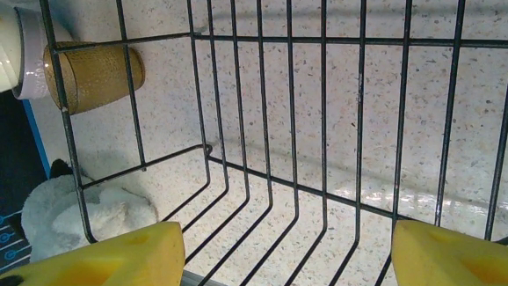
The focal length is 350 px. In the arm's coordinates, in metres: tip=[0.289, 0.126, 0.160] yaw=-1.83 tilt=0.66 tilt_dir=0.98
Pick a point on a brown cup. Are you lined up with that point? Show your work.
Brown cup: at (94, 72)
Going straight down, the gripper lands at: (431, 115)
Offset right in the picture: about -0.296 m
Offset up in the picture: about 0.011 m
Picture right, in the arm's axes = (cos(yaw), sin(yaw)) = (cos(-1.83), sin(-1.83)) = (-0.256, -0.967)
Picture up, in the arm's axes = (-sin(yaw), cos(yaw)) = (0.967, -0.256)
Move = offset right * picture right + offset up * picture up = -0.296 * (-0.256, -0.967) + 0.011 * (0.967, -0.256) = (0.086, 0.283) m
Goal = tip + move = (0.289, 0.126) + (0.086, 0.283) = (0.375, 0.409) m
Distance to move = sqrt(0.086^2 + 0.283^2) = 0.296 m
Lined up (within 0.02 m)? 0.296 >= 0.02, so no
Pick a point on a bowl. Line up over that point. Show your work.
Bowl: at (32, 87)
Going straight down, the gripper lands at: (431, 115)
Offset right in the picture: about -0.432 m
Offset up in the picture: about -0.016 m (measured in the arm's xy plane; from this camera angle, the point appears above the landing spot)
Picture right, in the arm's axes = (cos(yaw), sin(yaw)) = (cos(-1.83), sin(-1.83)) = (-0.256, -0.967)
Picture up, in the arm's axes = (-sin(yaw), cos(yaw)) = (0.967, -0.256)
Move = offset right * picture right + offset up * picture up = -0.432 * (-0.256, -0.967) + (-0.016) * (0.967, -0.256) = (0.095, 0.422) m
Goal = tip + move = (0.289, 0.126) + (0.095, 0.422) = (0.384, 0.548) m
Distance to move = sqrt(0.095^2 + 0.422^2) = 0.433 m
Lined up before the move (within 0.02 m)? 0.433 >= 0.02, so no
